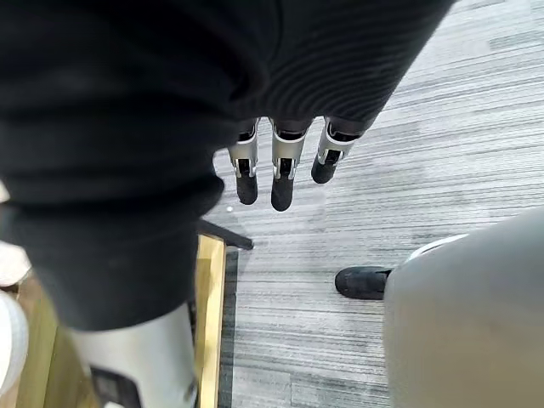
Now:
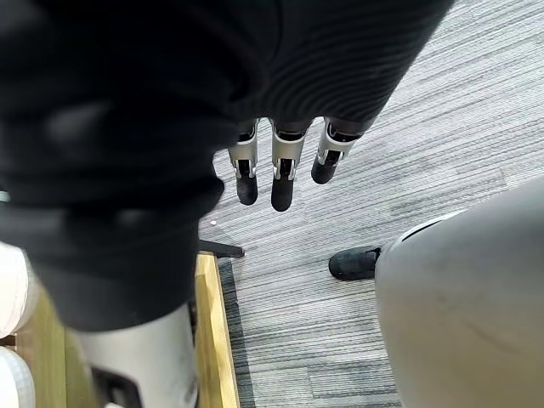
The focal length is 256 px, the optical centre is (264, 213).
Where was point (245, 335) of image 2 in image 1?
[236, 327]
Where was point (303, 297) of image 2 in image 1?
[302, 303]
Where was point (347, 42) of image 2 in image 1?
on the gripper
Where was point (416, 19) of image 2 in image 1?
on the gripper
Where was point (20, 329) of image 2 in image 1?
[25, 280]
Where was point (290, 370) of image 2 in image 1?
[273, 372]
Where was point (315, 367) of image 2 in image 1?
[299, 376]
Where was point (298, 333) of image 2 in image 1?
[289, 338]
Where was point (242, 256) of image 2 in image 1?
[251, 248]
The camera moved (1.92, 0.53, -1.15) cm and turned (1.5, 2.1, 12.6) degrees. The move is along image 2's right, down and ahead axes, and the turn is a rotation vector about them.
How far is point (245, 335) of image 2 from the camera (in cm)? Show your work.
Match in image 1: (236, 327)
Lens distortion: small
Corrected for the turn = (236, 327) rotated by (-1.5, -2.1, -12.6) degrees = (253, 340)
Shift in x = 253 − 245 = 8 px, too small to triangulate
Depth ≈ 60.5 cm
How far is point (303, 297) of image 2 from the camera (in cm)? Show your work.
Match in image 1: (302, 303)
Lens distortion: small
Corrected for the turn = (302, 303) rotated by (-1.5, -2.1, -12.6) degrees = (312, 300)
Shift in x = 312 − 303 = 9 px, too small to triangulate
Depth ≈ 56.5 cm
